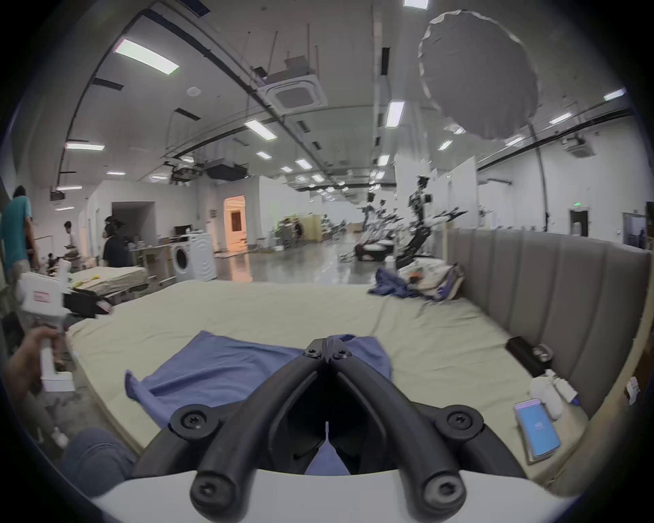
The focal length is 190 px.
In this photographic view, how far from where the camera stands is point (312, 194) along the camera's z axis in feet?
25.51

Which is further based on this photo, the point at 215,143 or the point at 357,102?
the point at 215,143

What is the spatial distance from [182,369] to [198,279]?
2.91 meters

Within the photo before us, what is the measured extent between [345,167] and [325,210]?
89.01 inches

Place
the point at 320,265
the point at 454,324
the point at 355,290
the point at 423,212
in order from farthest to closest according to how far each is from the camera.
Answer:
1. the point at 320,265
2. the point at 423,212
3. the point at 355,290
4. the point at 454,324

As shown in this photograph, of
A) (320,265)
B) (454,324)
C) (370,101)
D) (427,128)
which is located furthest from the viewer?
(427,128)

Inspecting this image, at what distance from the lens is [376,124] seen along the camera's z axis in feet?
17.16

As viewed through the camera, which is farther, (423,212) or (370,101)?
(370,101)

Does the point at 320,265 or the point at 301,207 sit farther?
the point at 301,207

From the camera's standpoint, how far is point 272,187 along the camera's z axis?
7.48 m

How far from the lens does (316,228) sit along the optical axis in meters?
7.50

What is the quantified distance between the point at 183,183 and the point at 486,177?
43.734ft

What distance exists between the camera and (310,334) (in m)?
0.62

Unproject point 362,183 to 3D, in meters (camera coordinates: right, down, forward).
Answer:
(1.510, -3.379, 7.771)

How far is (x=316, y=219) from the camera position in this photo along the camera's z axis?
7.50 metres

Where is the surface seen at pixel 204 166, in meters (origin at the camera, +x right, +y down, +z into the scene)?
(-4.631, -3.625, 5.820)

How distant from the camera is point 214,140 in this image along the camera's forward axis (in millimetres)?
4289

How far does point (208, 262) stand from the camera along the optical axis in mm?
3001

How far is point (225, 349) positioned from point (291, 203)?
7920 mm

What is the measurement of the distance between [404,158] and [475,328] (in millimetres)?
6368

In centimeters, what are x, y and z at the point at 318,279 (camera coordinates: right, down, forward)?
(-13.4, 28.1, 313.5)

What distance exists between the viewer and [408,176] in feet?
17.97

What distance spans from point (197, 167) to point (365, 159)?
710.9 centimetres
